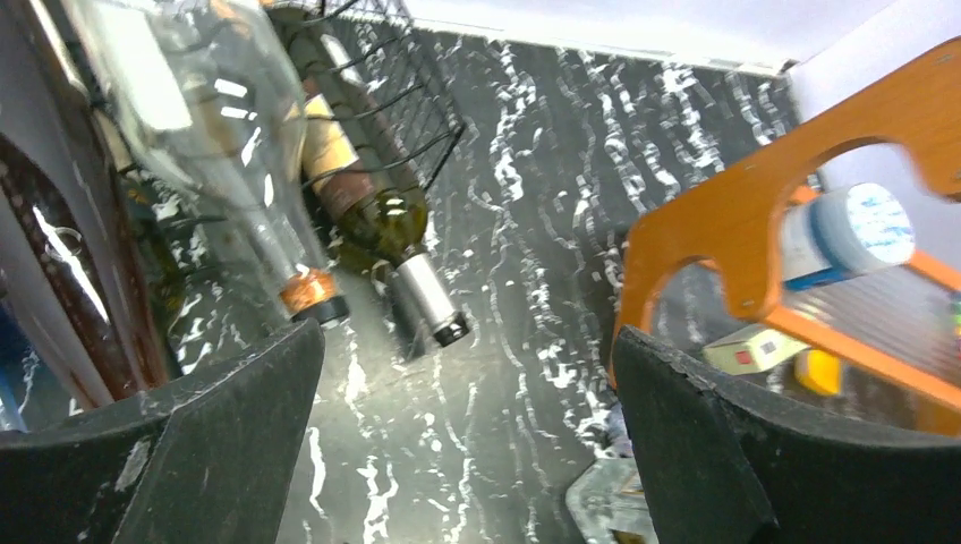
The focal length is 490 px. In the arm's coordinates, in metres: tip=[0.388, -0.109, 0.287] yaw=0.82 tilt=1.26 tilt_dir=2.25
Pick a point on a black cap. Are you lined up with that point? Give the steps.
Black cap: pixel (455, 331)
Where the gripper would land, going straight down: (331, 410)
Gap right in the image: about 0.076 m
Gap up in the image: about 0.055 m
Image right, in the arm's axes = (cos(yaw), sin(yaw)) = (cos(0.82), sin(0.82)) = (0.682, 0.731)
Image up, in the arm's axes = (-sin(yaw), cos(yaw)) = (-0.731, 0.682)
Move = gap right * image right + gap up * image up = 0.076 * (0.682, 0.731) + 0.055 * (-0.731, 0.682) = (0.012, 0.093) m
New position = tip + move = (0.388, -0.109) + (0.012, 0.093) = (0.400, -0.016) m
Length of the move = sqrt(0.012^2 + 0.093^2) = 0.094 m
Lined up (within 0.02 m)? 0.094 >= 0.02, so no
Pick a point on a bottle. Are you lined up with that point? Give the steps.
Bottle: pixel (78, 303)
Where the gripper would land, going straight down: (331, 410)
Gap right in the image: about -0.133 m
Gap up in the image: about 0.027 m
Image right, in the arm's axes = (cos(yaw), sin(yaw)) = (cos(0.82), sin(0.82)) = (0.682, 0.731)
Image up, in the arm's axes = (-sin(yaw), cos(yaw)) = (-0.731, 0.682)
Move = gap right * image right + gap up * image up = -0.133 * (0.682, 0.731) + 0.027 * (-0.731, 0.682) = (-0.110, -0.079) m
New position = tip + move = (0.388, -0.109) + (-0.110, -0.079) = (0.278, -0.188) m
Length of the move = sqrt((-0.110)^2 + (-0.079)^2) = 0.135 m
Lined up (within 0.02 m)? 0.135 >= 0.02, so no
